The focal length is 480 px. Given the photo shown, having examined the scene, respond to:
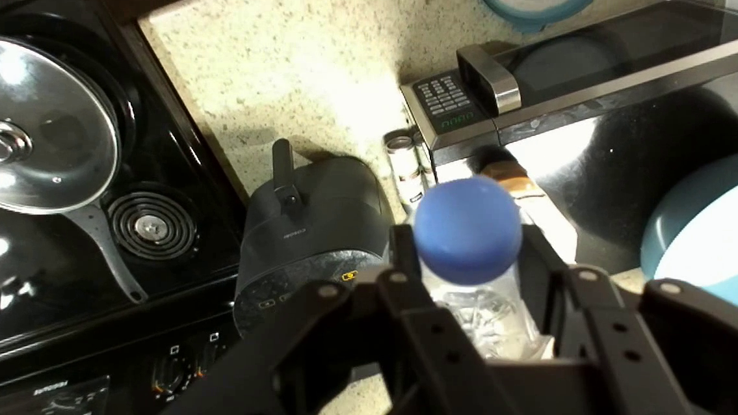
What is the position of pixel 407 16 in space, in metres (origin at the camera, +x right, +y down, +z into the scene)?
(0.063, -0.312, 0.783)

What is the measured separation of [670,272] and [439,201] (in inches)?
23.34

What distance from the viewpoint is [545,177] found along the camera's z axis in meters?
0.642

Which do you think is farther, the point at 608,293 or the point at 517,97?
the point at 517,97

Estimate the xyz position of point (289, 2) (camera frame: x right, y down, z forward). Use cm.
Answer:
(-12.4, -32.0, 75.2)

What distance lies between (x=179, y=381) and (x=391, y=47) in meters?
0.643

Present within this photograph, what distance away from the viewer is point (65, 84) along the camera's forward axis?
665 mm

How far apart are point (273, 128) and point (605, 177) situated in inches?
21.38

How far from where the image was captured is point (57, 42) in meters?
0.699

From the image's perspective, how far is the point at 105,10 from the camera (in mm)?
685

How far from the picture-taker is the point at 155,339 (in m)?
0.881

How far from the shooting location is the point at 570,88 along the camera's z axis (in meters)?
0.623

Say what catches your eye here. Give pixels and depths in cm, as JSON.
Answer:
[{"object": "lidded pan", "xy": [34, 123], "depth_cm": 68.1}]

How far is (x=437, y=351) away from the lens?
0.298ft

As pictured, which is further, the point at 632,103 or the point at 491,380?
the point at 632,103

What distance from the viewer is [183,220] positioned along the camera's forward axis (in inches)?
33.86

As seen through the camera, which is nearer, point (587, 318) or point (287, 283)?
point (587, 318)

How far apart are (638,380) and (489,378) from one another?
25 mm
